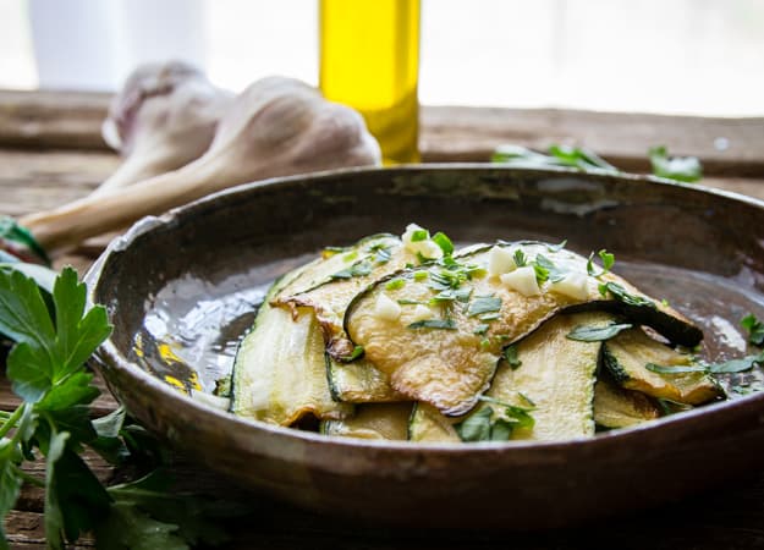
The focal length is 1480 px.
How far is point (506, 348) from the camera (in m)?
0.45
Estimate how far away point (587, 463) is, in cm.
39.1
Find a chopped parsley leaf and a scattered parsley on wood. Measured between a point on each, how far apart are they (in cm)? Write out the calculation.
Chopped parsley leaf: at (434, 324), depth ≈ 44.9 cm
Scattered parsley on wood: at (675, 165), depth ≈ 68.8 cm
Difference in the image plane ≈ 13.7 cm
Depth difference = 68.8 − 44.9 = 23.9 cm
Straight-line distance = √(difference in the image plane² + depth difference²) = √(13.7² + 23.9²) = 27.5 cm
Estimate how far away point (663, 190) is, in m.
0.57
